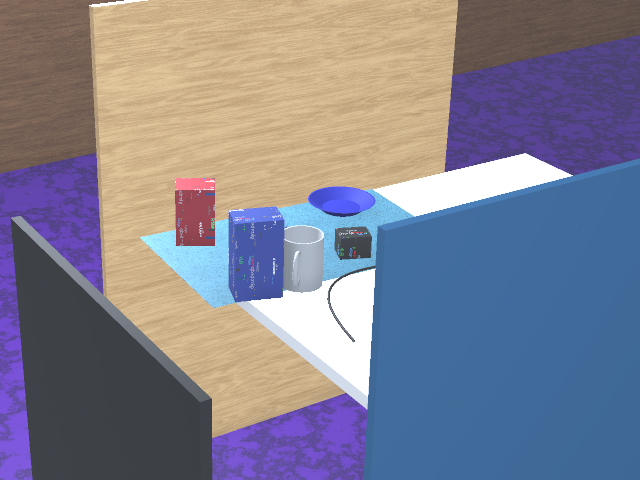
The distance between the lens and the box at (255, 253) is 2.33 meters.
Between the plate at (341, 200) and the mug at (303, 258), the nearer to the camera turns out to be the mug.
The camera is separated from the spot at (281, 62) by 3.00 meters.
distance from the plate at (341, 200) to the box at (255, 253) is roughly 0.53 meters
The spot at (204, 18) is at a depth of 2.84 meters.
